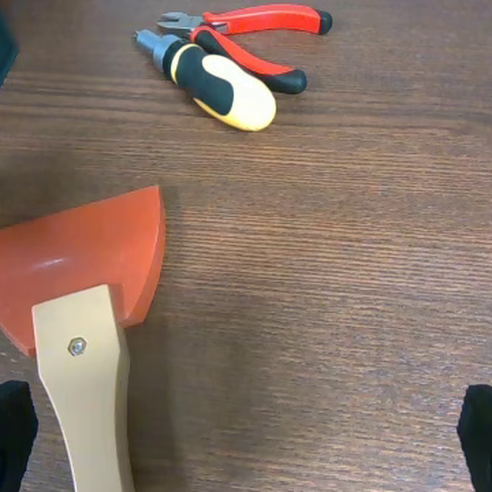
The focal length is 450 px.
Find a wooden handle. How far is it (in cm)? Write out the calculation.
Location: (78, 334)
Edges: (49, 396), (125, 387)
Size in the image = √((125 - 49)² + (396 - 387)²) = 77 px
Physical size ≈ 2.9 cm
Distance = focal length × physical size / size in the image = 450 × 2.9 / 77 = 16.9 cm
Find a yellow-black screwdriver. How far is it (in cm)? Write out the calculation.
Location: (227, 90)
Edges: (191, 95), (219, 55)
Size in the image = √((219 - 191)² + (95 - 55)²) = 49 px
Physical size ≈ 2.6 cm
Distance = focal length × physical size / size in the image = 450 × 2.6 / 49 = 23.9 cm
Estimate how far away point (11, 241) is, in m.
0.214
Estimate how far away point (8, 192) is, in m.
0.239
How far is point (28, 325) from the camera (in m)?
0.190
